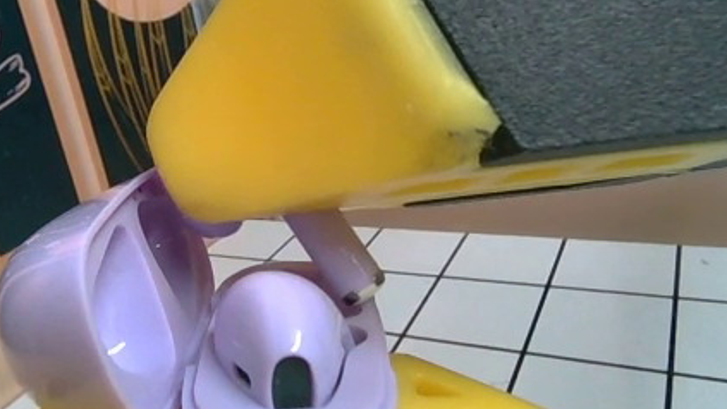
Could you check if the lilac earbud is to the left or right of the lid in this image? Format: JSON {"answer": "right"}
Can you confirm whether the lilac earbud is narrower than 3 centimeters? Format: JSON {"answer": true}
